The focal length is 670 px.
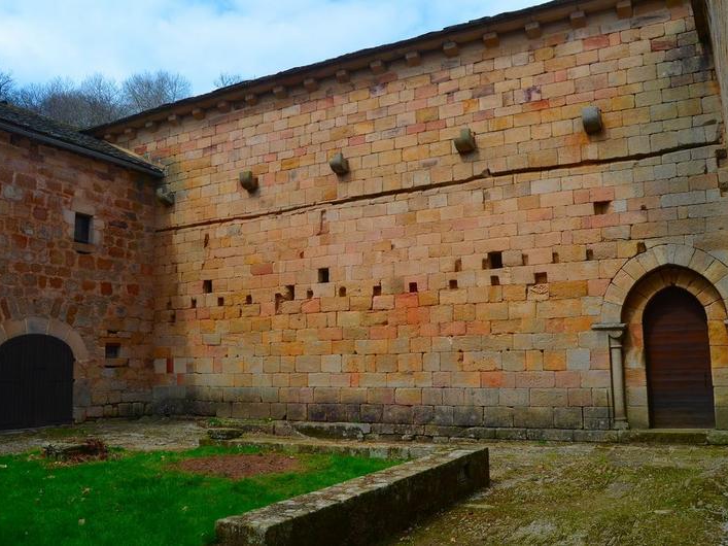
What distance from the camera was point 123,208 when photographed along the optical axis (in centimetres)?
1308

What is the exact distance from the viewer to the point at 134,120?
13.9m

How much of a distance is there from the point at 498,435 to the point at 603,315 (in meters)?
2.24

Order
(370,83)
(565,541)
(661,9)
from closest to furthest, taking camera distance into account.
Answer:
(565,541)
(661,9)
(370,83)

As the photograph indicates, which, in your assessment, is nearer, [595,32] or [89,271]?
[595,32]

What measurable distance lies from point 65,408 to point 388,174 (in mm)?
6943

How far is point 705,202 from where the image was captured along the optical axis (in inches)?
348

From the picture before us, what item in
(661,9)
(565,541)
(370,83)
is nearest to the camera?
(565,541)

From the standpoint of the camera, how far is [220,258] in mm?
12571

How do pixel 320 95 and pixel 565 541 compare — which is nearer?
pixel 565 541

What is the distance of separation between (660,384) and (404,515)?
5.85m

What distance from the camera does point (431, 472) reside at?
199 inches

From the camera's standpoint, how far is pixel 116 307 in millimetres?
12687

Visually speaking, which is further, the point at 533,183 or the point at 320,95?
the point at 320,95

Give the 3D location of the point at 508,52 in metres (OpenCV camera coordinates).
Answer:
(2.21, -3.39, 10.23)

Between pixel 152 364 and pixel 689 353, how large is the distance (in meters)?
9.55

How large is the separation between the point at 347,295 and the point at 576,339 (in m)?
3.73

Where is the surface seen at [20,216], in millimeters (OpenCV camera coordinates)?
(-5823, -950, 11216)

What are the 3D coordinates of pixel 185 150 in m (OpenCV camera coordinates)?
(-3.58, -2.45, 13.33)

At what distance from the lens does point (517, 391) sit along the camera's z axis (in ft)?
31.3

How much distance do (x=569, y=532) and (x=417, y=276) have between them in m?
6.33

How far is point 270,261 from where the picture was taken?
12.0m

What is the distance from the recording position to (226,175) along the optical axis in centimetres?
1275
